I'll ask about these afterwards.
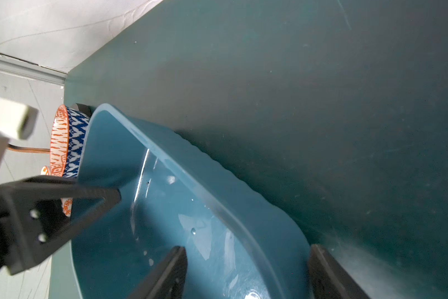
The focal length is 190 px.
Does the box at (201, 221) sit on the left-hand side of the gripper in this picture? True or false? true
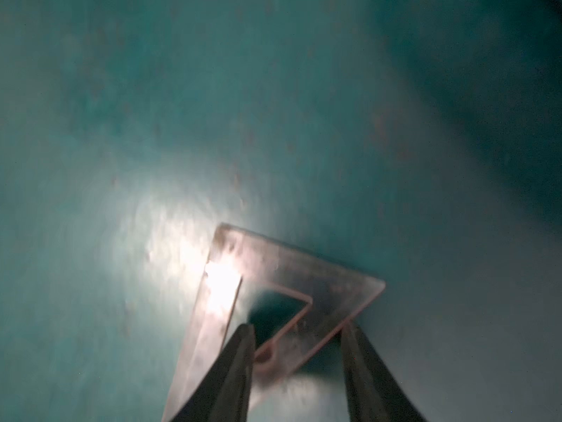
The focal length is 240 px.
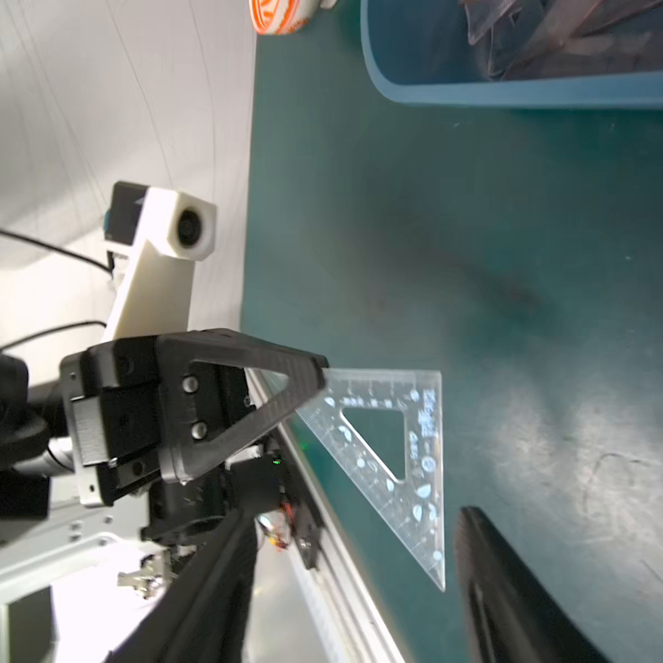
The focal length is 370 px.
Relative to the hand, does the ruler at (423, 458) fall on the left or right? right
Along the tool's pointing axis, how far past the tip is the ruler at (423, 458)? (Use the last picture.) about 4.2cm
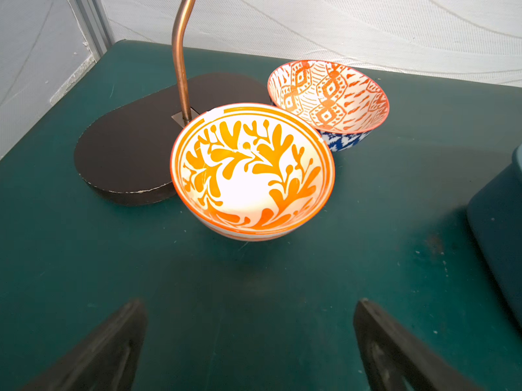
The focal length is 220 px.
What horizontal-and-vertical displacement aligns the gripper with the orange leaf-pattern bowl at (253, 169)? 0.1cm right, then 2.0cm up
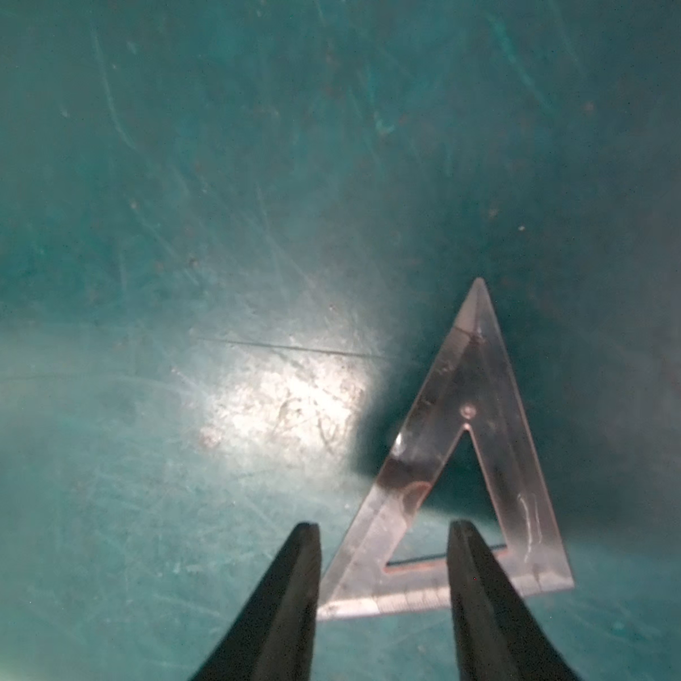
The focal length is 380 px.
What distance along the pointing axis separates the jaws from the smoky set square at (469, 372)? about 2.9cm
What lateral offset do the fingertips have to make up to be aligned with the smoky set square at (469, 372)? 2.7cm right
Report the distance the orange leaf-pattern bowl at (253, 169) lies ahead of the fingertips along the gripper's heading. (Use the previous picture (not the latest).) about 10.9cm
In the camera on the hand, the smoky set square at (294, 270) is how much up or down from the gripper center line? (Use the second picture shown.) 2.0cm up
